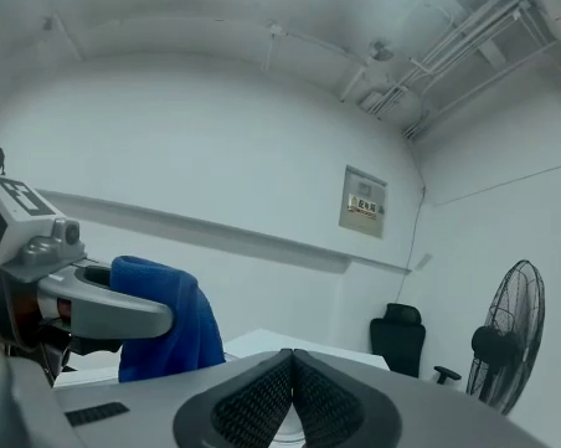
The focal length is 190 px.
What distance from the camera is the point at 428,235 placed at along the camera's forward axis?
1.498 metres

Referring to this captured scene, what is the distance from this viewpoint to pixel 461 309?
96.7cm

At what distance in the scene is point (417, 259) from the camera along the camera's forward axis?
1472mm

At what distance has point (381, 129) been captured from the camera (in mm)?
1786

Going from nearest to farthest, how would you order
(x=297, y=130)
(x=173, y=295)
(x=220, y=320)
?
(x=173, y=295), (x=220, y=320), (x=297, y=130)

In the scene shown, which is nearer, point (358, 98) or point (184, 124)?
point (184, 124)

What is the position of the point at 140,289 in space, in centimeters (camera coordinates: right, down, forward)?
(-11.0, 4.7, 12.2)

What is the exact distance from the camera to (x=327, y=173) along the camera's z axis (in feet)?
4.850

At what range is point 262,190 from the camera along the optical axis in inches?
51.94

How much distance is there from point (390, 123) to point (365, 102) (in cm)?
40.7

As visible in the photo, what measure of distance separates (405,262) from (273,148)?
59.41 inches

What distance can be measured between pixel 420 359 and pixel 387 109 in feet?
8.058

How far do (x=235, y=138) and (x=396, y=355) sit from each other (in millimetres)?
2123

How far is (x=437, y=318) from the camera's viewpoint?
113.0 cm

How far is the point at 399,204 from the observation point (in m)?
1.615

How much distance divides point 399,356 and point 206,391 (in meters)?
1.746

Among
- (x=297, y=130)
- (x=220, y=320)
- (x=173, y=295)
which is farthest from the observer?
(x=297, y=130)

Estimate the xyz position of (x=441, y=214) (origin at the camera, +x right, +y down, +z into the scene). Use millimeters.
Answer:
(1488, -150, 1421)

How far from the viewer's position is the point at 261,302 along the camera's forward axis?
1271 mm

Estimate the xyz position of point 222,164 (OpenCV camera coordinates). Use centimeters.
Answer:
(-40.2, -42.3, 129.6)

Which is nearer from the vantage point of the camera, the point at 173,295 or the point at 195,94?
the point at 173,295

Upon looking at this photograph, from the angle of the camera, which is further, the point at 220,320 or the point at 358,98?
the point at 358,98

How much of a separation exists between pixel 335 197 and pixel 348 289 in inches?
29.31
